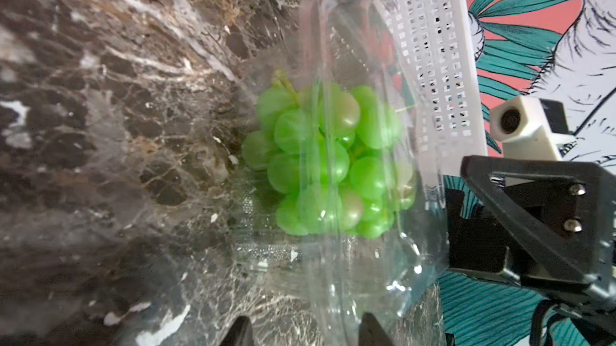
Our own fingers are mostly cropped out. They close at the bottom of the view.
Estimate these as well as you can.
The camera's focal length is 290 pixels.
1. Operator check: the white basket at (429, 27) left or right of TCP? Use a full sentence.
From the hand's current position, the white basket is to the right.
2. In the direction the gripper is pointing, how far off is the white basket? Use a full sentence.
The forward distance from the fingertips along the approach axis to the white basket is 310 mm.
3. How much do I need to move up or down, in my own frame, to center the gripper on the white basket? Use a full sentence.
Viewed through the wrist-mounted camera, the white basket is displaced vertically from the gripper's boresight by 67 mm up.
